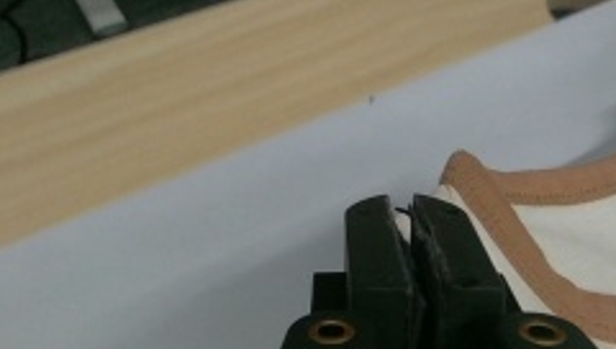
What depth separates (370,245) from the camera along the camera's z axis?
9.1 cm

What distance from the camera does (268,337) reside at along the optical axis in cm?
15.8

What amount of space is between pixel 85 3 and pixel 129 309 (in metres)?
1.224

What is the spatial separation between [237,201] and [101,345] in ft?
0.192

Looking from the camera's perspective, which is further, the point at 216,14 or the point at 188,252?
the point at 216,14

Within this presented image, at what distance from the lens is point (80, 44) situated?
120.4cm

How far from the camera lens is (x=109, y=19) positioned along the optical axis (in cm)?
122.0

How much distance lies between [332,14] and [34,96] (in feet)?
0.442

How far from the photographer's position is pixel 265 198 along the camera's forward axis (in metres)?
0.185

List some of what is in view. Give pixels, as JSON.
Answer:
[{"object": "shoulder strap", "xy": [476, 175]}]

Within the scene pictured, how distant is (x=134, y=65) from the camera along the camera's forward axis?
248mm

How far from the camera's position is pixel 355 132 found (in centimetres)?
20.2

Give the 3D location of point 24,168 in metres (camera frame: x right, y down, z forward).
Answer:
(-0.105, -0.002, 0.217)

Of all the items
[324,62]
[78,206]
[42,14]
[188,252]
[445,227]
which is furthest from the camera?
[42,14]

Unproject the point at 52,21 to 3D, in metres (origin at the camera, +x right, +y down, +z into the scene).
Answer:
(-0.536, -0.320, 1.240)

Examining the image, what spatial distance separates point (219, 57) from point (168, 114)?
3.7 cm

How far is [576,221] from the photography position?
0.564ft

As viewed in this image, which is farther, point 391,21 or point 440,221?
point 391,21
